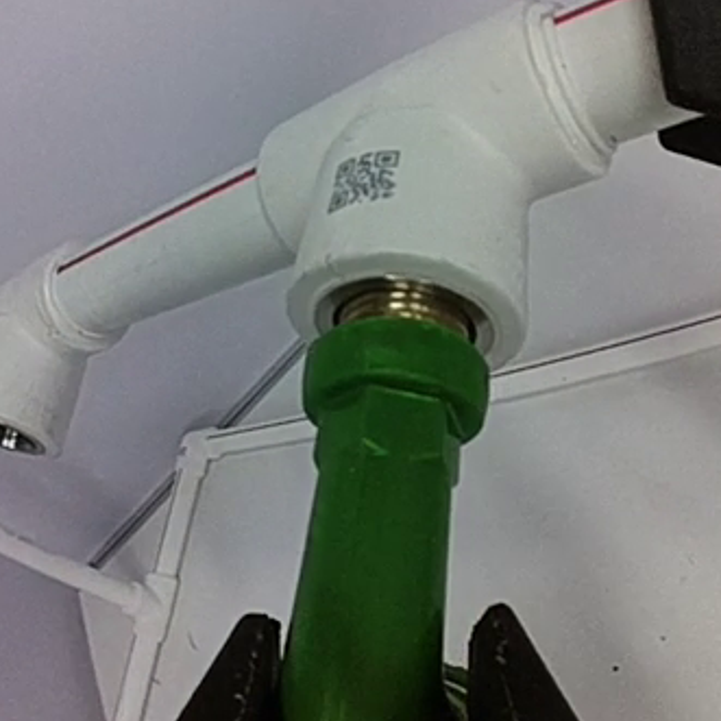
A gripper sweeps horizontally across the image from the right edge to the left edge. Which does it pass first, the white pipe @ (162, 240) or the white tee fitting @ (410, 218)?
the white tee fitting

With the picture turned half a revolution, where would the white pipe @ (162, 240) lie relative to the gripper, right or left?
right

